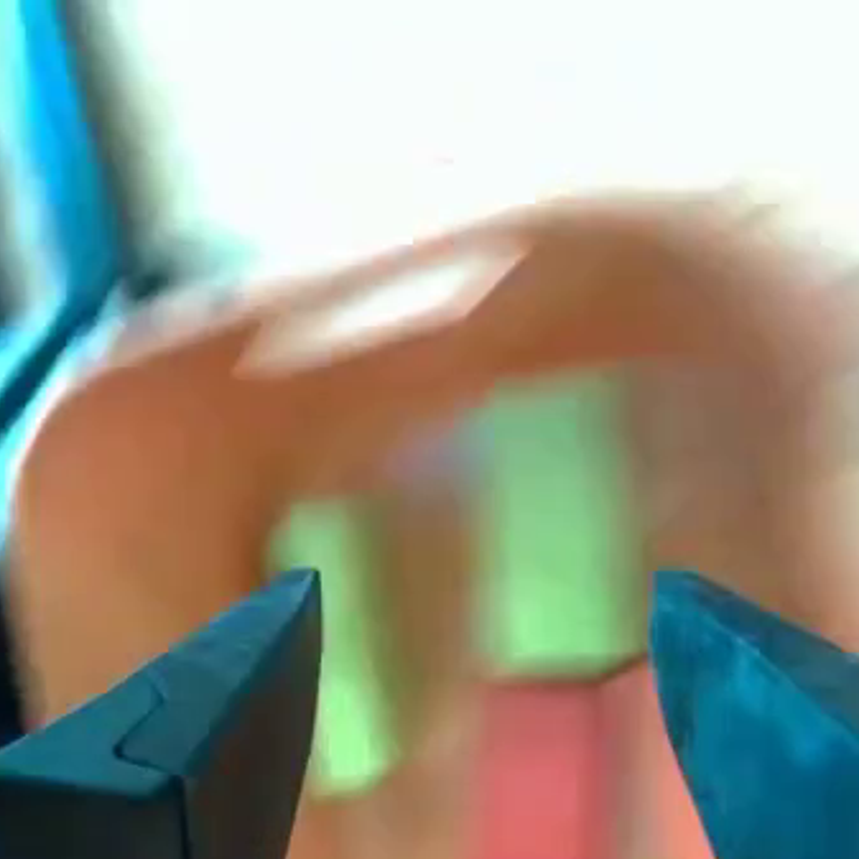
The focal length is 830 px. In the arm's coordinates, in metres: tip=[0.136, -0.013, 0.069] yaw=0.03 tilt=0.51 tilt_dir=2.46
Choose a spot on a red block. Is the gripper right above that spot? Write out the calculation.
Red block: pixel (546, 768)
Spot straight below the gripper: (594, 549)
Error right in the picture ≈ -0.011 m
Error up in the picture ≈ -0.050 m
Picture right, in the arm's axes = (cos(yaw), sin(yaw)) = (cos(0.03), sin(0.03)) = (1.000, 0.030)
Picture up, in the arm's axes = (-sin(yaw), cos(yaw)) = (-0.030, 1.000)
Move = error right × picture right + error up × picture up = -0.011 × (1.000, 0.030) + (-0.050) × (-0.030, 1.000) = (-0.009, -0.050) m
Goal = tip + move = (0.136, -0.013) + (-0.009, -0.050) = (0.127, -0.063) m
Length of the move = √((-0.009)² + (-0.050)²) = 0.051 m
Lined up (within 0.02 m)? 0.051 ≥ 0.02, so no
